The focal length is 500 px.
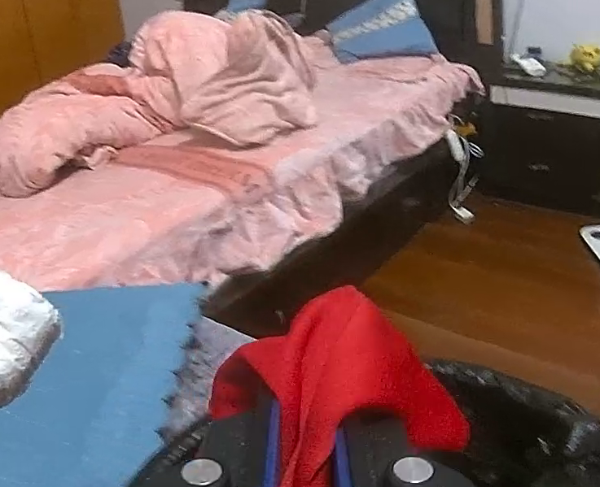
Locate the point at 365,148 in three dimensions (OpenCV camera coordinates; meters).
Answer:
(0.175, -0.256, 1.321)

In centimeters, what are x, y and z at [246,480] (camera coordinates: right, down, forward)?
(-0.9, 4.1, 7.9)

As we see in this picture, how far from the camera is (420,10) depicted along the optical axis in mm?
1916

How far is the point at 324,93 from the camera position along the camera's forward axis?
1544 mm

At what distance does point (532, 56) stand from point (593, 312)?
3.498ft

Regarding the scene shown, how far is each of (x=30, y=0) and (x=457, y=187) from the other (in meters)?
3.04

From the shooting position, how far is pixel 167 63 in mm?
1331

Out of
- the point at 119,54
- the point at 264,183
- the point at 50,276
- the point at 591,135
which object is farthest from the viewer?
the point at 119,54

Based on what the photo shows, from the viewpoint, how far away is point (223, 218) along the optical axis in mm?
987

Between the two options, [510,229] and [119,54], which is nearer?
[510,229]

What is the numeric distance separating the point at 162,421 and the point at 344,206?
0.92m

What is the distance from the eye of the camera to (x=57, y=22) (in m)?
3.01

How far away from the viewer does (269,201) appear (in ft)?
3.51

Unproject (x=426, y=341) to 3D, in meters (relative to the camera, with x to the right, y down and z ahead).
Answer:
(0.306, 0.237, 1.173)

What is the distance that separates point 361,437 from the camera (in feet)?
0.29

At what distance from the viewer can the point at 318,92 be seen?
5.136 ft

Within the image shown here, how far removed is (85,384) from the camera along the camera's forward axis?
43.3 centimetres

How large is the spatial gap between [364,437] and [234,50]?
46.56 inches

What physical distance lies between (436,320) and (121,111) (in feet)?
3.32

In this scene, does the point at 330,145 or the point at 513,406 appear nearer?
the point at 513,406

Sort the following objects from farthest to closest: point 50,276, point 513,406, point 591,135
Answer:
point 591,135
point 50,276
point 513,406

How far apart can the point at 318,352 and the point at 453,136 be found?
161.1 centimetres
